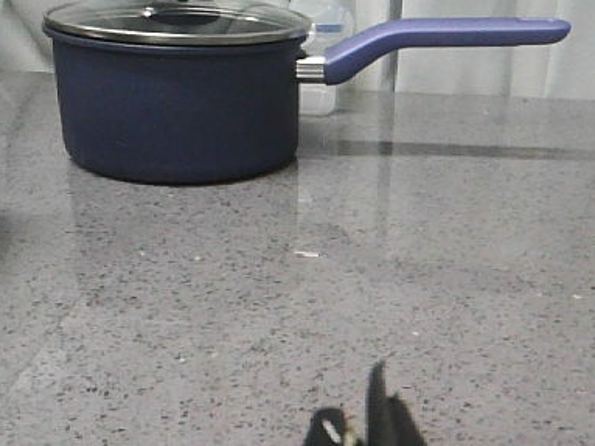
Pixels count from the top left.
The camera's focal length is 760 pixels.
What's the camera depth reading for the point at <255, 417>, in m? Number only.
0.258
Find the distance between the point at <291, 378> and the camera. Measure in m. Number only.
0.279
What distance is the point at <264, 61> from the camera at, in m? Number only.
0.465
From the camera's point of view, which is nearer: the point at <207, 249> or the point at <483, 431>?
point at <483, 431>
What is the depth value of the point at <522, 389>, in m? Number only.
0.270
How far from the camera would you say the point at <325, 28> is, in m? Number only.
0.627
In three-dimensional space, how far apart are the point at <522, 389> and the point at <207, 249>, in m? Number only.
0.181
